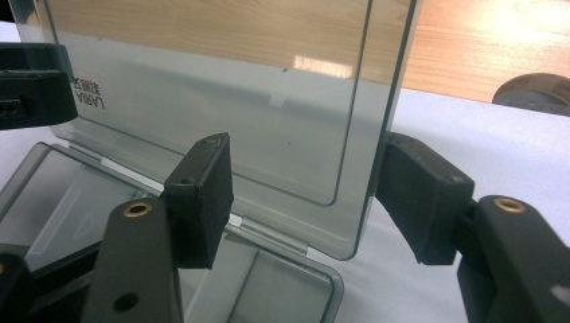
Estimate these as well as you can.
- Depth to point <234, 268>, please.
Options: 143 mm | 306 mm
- 143 mm
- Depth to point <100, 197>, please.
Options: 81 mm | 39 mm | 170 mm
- 170 mm
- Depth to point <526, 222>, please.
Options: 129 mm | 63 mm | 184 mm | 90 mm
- 63 mm
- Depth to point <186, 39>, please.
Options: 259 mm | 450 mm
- 259 mm
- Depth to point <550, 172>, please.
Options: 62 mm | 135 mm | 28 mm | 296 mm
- 135 mm
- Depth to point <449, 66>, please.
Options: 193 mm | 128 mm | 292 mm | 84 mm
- 193 mm
